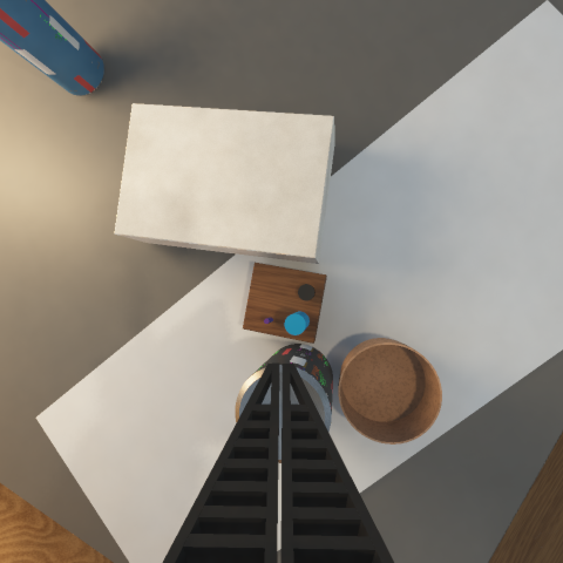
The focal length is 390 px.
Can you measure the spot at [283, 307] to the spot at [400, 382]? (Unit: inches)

5

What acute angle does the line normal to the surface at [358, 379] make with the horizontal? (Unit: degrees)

90

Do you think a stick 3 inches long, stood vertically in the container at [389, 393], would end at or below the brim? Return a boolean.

False

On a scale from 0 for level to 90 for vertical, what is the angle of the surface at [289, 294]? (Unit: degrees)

0

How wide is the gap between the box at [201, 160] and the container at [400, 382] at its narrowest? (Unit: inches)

3

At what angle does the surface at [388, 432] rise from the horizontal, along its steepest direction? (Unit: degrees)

88

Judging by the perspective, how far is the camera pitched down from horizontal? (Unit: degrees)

82

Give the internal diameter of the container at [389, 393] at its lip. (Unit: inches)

3

